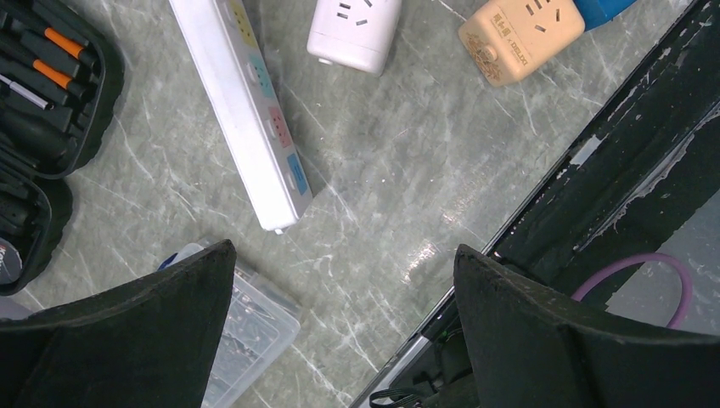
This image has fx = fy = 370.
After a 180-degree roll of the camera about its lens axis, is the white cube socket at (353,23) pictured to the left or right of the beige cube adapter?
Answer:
right
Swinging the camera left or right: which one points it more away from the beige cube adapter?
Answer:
left
